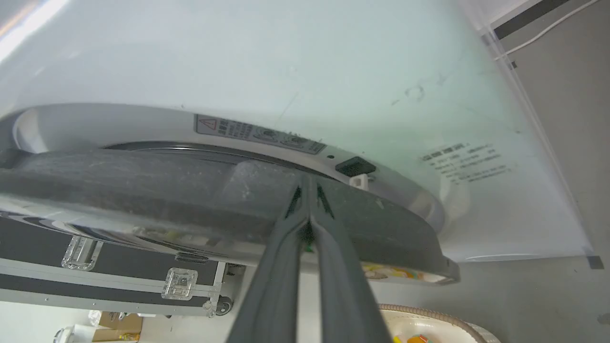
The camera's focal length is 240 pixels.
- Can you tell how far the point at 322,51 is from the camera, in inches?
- It's roughly 2.5 in from the lens.
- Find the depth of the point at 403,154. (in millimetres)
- 105 mm or so.
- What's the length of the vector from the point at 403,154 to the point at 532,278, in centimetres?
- approx 51.5 cm
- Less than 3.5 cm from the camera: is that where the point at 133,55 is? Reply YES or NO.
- NO
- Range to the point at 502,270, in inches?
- Close to 17.2 in.
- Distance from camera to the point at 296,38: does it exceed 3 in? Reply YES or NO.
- NO
